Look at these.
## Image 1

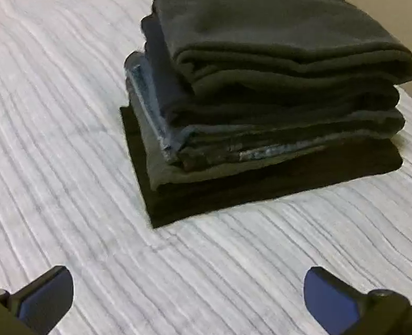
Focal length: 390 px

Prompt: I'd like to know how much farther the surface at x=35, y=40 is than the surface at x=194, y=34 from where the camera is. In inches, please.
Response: 11.0 inches

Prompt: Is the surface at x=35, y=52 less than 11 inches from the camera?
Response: no

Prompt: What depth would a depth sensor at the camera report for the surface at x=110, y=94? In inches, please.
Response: 22.6 inches

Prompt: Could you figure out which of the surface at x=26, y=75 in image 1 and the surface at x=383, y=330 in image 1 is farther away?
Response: the surface at x=26, y=75 in image 1

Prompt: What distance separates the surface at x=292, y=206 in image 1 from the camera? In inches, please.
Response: 18.3 inches

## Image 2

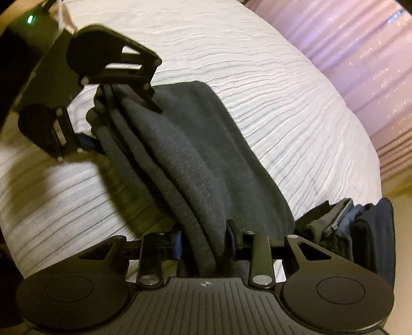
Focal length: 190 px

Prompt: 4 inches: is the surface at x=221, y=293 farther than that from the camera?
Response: no

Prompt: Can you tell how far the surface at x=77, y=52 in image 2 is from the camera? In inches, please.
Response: 3.3 inches

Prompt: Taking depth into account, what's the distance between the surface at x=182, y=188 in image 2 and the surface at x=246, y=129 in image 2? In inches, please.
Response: 6.8 inches

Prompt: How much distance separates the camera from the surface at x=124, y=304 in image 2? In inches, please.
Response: 1.7 inches

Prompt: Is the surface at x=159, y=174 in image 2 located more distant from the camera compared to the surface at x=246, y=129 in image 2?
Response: no

